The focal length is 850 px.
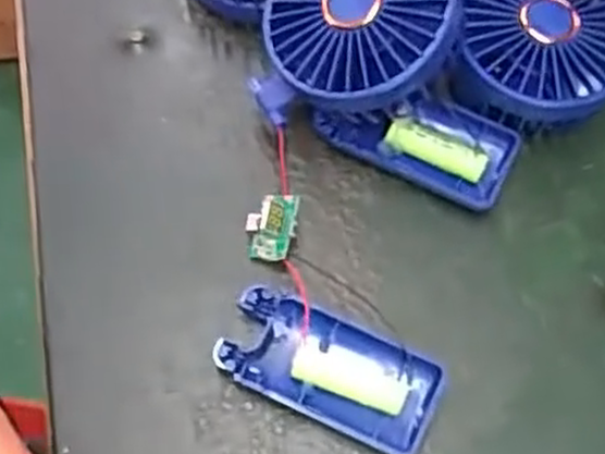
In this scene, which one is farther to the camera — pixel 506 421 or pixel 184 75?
pixel 184 75

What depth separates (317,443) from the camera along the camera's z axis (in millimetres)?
359

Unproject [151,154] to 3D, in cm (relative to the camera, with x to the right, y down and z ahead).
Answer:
(-7.4, -3.6, 42.3)

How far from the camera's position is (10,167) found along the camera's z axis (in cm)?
117.9

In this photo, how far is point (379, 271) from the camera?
386 mm

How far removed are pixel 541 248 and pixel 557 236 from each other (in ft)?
0.033

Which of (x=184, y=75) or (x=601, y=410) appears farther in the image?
(x=184, y=75)

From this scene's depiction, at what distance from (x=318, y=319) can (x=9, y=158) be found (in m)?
0.928

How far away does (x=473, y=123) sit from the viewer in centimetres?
41.4

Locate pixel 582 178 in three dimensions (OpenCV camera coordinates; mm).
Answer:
(136, -24, 411)

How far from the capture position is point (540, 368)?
0.375 m

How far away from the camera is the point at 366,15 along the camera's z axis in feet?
1.194

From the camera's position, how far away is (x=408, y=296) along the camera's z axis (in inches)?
15.05

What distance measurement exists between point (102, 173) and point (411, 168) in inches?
6.15

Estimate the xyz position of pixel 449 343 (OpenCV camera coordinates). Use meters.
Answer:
(0.066, 0.052, 0.377)

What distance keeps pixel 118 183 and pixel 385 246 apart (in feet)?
0.459

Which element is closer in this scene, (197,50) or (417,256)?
(417,256)

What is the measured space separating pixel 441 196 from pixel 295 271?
0.078 m

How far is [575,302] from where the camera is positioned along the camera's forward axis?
1.274 feet

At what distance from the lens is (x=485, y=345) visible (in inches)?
14.87
